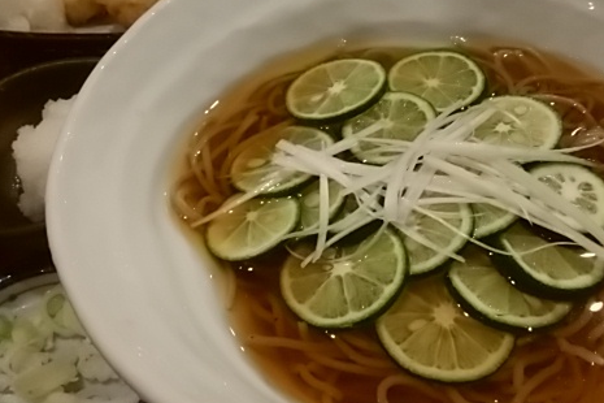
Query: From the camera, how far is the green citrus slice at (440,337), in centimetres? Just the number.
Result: 34.3
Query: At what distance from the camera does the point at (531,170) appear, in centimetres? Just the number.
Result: 37.2
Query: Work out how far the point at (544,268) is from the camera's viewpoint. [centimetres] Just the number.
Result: 34.9
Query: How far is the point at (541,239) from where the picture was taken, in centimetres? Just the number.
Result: 35.7
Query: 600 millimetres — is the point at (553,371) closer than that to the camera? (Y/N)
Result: Y.
